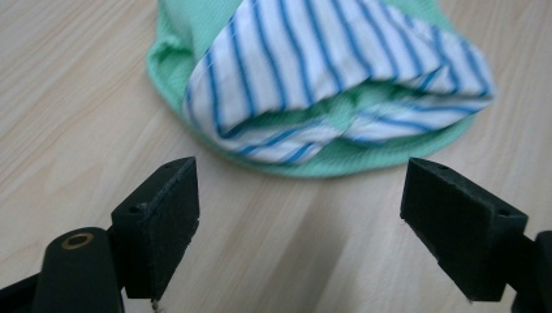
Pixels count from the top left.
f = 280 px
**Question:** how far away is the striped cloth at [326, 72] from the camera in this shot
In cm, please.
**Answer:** 13.1

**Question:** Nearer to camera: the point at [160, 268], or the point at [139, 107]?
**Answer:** point at [160, 268]

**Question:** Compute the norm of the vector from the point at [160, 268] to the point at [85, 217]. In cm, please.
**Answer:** 8.8

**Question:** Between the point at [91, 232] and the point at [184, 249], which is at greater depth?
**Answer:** point at [184, 249]

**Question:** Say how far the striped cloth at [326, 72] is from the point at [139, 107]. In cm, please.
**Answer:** 10.0

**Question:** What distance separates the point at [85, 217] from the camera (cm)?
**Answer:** 13.2

